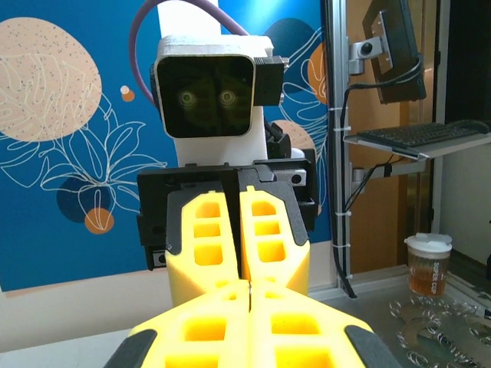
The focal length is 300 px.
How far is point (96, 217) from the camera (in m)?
0.66
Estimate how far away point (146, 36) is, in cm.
61.0
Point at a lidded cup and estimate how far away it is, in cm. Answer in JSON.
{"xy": [427, 264], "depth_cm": 69.0}
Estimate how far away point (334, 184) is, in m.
0.72
